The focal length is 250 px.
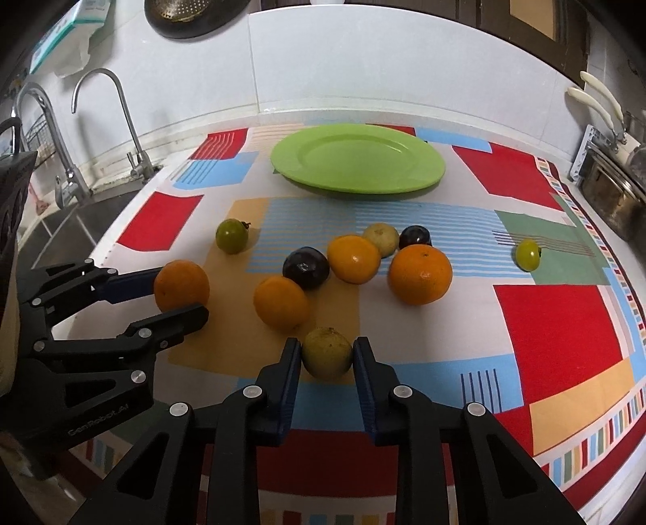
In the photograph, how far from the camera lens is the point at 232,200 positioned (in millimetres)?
251

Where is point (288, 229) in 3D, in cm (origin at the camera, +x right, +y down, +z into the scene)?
(-3.4, -4.3, 21.5)

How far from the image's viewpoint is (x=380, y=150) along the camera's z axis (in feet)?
1.02

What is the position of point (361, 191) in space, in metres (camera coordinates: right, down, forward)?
(0.033, -0.080, 0.219)

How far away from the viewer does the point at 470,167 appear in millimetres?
302

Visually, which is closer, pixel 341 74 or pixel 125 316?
pixel 125 316

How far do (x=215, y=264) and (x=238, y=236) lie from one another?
3.1cm

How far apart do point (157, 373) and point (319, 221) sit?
18.3cm

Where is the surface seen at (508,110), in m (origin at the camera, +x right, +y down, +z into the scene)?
(0.354, -0.326, 0.300)

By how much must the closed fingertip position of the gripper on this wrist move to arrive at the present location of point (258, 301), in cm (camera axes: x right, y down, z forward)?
(-4.1, -2.3, 1.4)

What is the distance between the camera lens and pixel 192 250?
0.20 metres

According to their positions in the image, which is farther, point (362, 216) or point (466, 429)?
point (362, 216)

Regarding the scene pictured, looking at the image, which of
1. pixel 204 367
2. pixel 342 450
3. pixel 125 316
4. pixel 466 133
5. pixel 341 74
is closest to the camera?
pixel 342 450

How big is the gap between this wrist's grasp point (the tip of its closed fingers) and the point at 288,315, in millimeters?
28

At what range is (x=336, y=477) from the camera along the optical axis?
0.10m

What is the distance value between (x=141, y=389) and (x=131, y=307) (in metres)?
0.14

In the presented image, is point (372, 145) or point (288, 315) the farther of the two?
point (372, 145)

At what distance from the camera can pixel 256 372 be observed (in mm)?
137

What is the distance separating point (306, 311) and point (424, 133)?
1.270ft

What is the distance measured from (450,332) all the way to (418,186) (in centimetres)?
15.0

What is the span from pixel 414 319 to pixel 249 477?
137 millimetres

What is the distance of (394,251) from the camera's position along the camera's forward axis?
18.7 cm

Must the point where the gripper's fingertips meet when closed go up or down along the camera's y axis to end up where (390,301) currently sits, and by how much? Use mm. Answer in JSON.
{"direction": "up", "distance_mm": 20}

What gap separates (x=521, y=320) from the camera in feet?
0.49

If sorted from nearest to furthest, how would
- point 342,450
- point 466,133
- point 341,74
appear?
point 342,450, point 341,74, point 466,133

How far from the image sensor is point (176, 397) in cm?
12.3

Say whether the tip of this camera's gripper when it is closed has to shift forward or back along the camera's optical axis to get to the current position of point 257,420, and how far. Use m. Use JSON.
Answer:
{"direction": "back", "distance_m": 0.062}
